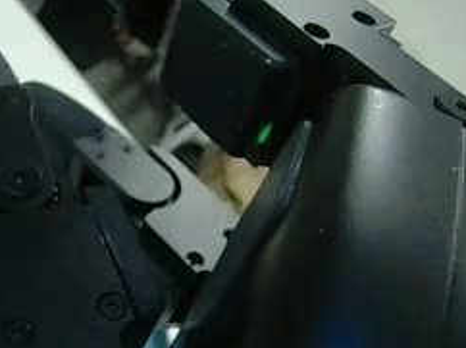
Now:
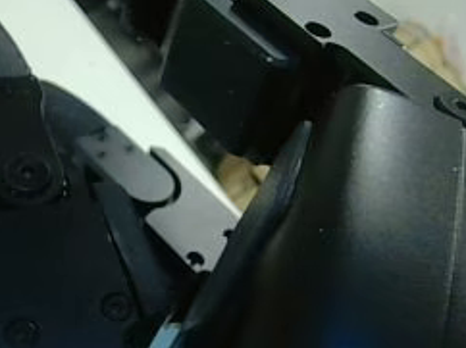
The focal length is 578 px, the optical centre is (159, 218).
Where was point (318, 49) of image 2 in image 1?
on the gripper
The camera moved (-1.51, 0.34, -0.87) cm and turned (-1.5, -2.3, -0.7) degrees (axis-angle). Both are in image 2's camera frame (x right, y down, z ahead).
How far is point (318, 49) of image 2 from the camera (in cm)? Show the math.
Same point in image 1: it moves with the camera, so can't triangulate
Estimated depth: about 8.7 cm
